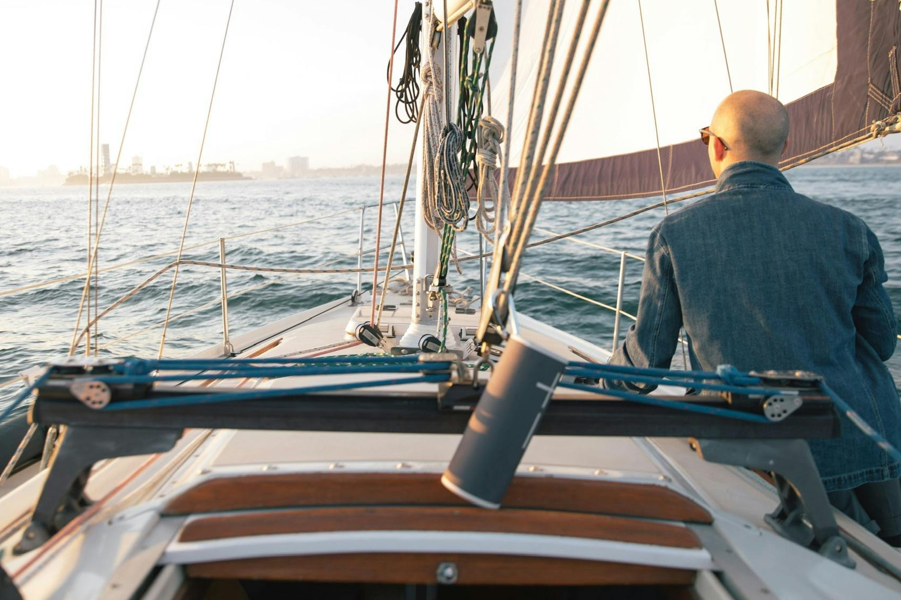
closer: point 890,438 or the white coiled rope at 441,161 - Point 890,438.
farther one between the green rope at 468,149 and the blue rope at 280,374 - The green rope.
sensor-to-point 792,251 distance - 115 cm.
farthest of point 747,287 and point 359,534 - Point 747,287.
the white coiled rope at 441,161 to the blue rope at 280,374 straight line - 102 cm.
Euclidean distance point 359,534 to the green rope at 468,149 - 121 cm.
